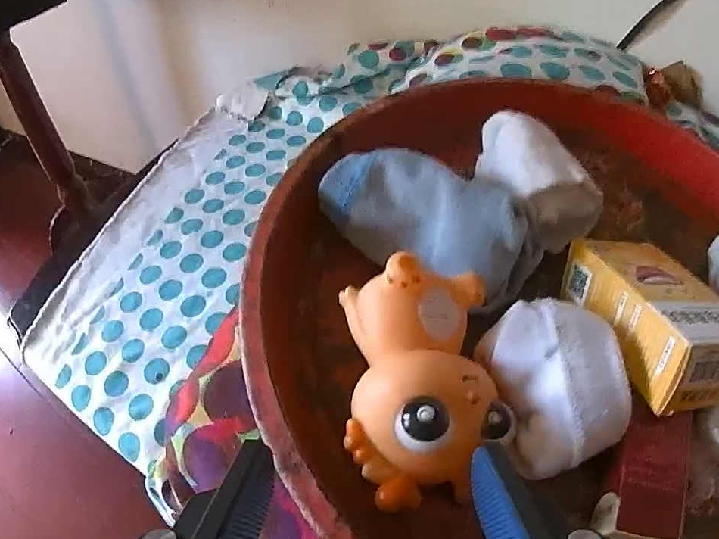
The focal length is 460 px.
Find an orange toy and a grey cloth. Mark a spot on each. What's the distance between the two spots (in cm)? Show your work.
Orange toy: pixel (426, 405), depth ≈ 13.2 cm
Grey cloth: pixel (388, 200), depth ≈ 19.6 cm
Difference across the image ≈ 7.8 cm
Depth difference = 19.6 − 13.2 = 6.4 cm
Total distance = √(difference across the image² + depth difference²) = √(7.8² + 6.4²) = 10.1 cm
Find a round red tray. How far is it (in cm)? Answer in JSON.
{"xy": [670, 190], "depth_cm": 26.0}
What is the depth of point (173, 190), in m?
0.482
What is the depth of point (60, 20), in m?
0.704
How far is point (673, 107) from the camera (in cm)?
32.6
